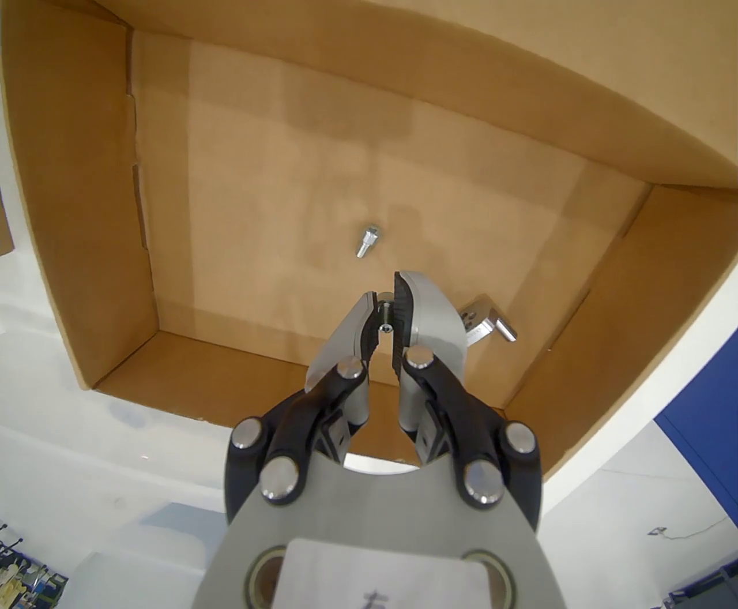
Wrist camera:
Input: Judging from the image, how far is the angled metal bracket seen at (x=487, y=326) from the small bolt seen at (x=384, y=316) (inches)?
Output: 3.3 in
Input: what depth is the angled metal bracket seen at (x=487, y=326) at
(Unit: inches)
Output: Depth: 6.9 in.
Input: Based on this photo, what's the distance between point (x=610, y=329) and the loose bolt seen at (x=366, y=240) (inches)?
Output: Best guess: 6.2 in.
